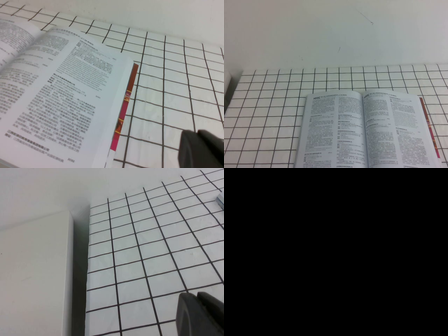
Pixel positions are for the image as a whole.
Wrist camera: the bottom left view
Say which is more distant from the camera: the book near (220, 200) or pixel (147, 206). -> Probably pixel (147, 206).
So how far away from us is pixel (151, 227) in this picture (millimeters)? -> Approximately 431 mm.
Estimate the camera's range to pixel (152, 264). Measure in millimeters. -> It's 353 mm away.
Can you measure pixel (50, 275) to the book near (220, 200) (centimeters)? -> Just about 36.8 cm.
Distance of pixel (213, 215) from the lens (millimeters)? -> I'd estimate 400 mm.
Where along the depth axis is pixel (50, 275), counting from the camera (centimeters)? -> Looks like 41.2 cm.
